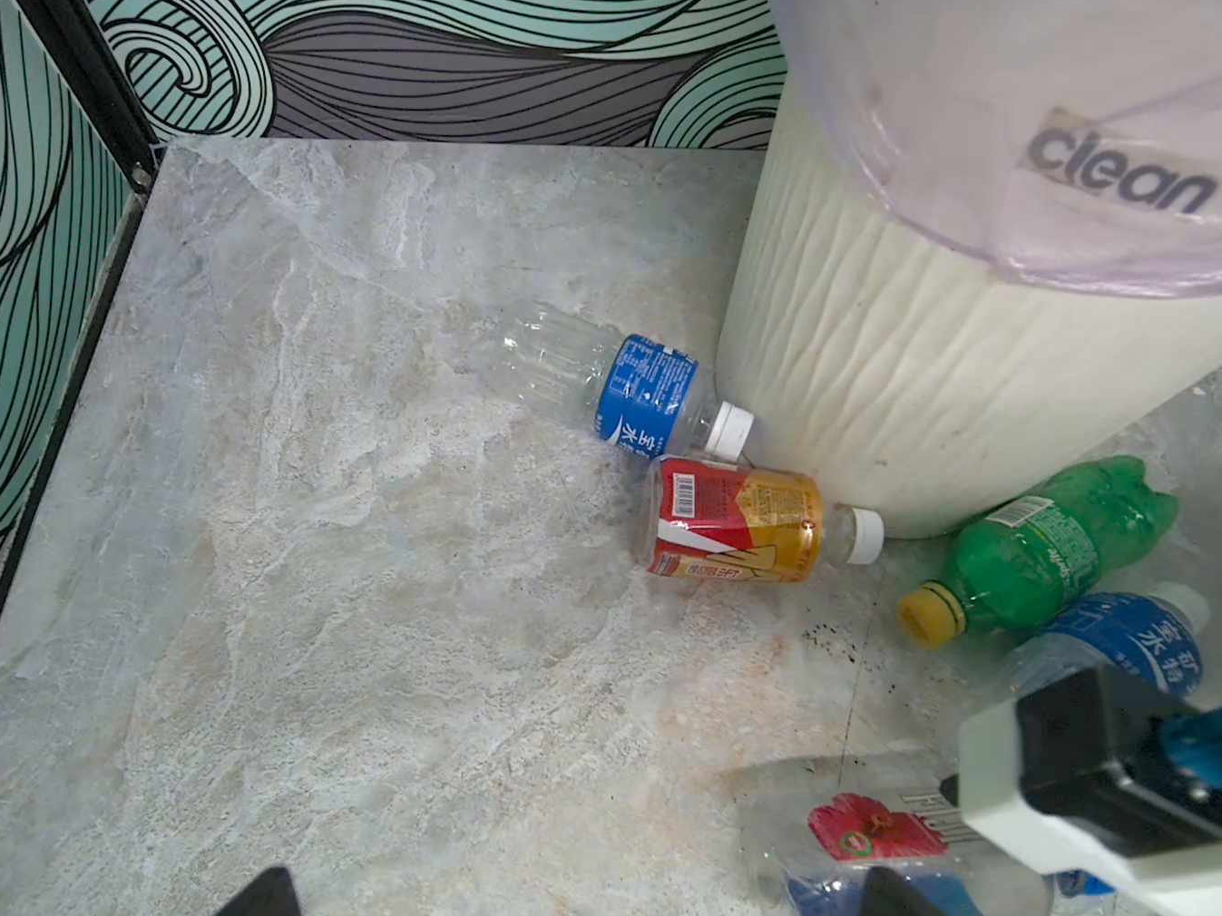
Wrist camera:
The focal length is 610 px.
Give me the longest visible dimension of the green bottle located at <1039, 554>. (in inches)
6.2 in

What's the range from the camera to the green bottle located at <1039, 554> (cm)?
32.5 cm

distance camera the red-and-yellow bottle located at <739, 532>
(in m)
0.325 m

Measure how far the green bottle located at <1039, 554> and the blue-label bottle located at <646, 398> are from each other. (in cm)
22.5 cm

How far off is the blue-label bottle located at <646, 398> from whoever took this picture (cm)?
35.4 cm

